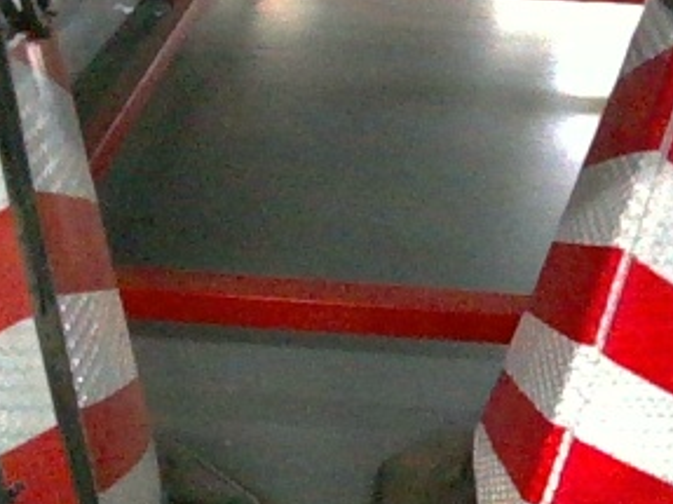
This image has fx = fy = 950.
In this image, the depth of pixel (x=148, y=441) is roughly 71 centimeters.
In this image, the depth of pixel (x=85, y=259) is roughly 56 centimeters.
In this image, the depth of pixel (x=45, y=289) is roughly 49 centimeters.
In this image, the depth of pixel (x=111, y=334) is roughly 60 centimeters.
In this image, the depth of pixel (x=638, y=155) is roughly 56 centimeters.
